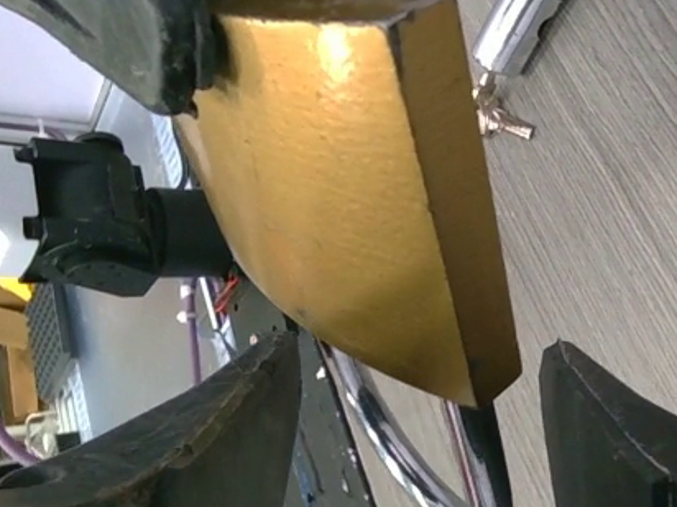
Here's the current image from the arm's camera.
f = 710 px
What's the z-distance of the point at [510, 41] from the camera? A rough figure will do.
approximately 30 cm
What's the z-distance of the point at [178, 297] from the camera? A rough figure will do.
approximately 63 cm
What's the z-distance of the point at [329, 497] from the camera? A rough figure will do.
approximately 44 cm
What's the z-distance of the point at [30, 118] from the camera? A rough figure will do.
approximately 81 cm
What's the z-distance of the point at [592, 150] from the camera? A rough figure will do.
approximately 28 cm
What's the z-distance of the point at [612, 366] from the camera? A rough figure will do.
approximately 27 cm
